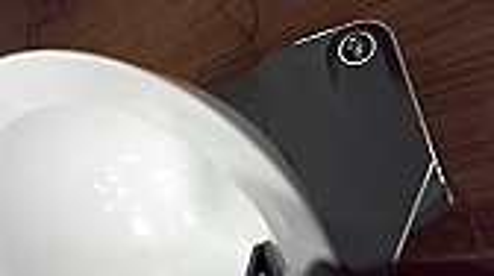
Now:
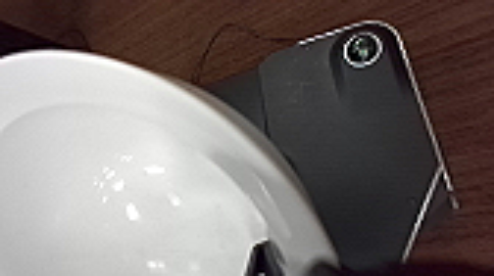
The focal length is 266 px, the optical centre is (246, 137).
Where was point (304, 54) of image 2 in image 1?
[300, 54]
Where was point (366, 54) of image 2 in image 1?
[360, 53]
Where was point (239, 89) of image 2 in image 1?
[238, 89]
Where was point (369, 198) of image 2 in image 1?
[364, 194]
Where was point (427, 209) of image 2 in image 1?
[421, 204]
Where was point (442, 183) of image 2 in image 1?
[435, 178]
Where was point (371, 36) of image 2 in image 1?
[367, 36]
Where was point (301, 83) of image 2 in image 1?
[298, 83]
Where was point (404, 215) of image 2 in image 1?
[398, 210]
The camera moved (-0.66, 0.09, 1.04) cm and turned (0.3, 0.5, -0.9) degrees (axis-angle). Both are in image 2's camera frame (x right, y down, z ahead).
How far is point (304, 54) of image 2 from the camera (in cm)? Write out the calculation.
Same point in image 1: (300, 54)
Lens distortion: small
Without the rotation = (300, 54) rotated by (-0.3, -0.5, 0.9) degrees = (299, 57)
Disparity in x = 299 - 304 = -5 px, too small to triangulate
Estimated depth ≈ 46.0 cm
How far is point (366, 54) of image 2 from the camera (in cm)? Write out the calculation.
Same point in image 1: (360, 53)
Lens distortion: small
Without the rotation = (360, 53) rotated by (-0.3, -0.5, 0.9) degrees = (358, 57)
Disparity in x = 358 - 366 = -8 px, too small to triangulate
Estimated depth ≈ 40.7 cm
